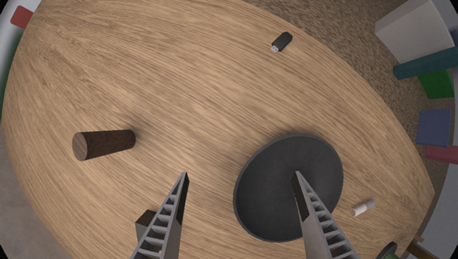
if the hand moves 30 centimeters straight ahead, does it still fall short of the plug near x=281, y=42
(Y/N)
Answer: N
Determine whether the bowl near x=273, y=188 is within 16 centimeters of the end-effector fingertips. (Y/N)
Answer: Y
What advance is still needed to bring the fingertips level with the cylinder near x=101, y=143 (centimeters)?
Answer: Around 1.3 centimeters forward.
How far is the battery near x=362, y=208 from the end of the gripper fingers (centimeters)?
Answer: Roughly 22.2 centimeters.
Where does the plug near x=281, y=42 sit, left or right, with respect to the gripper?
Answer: Going by the photo, right.
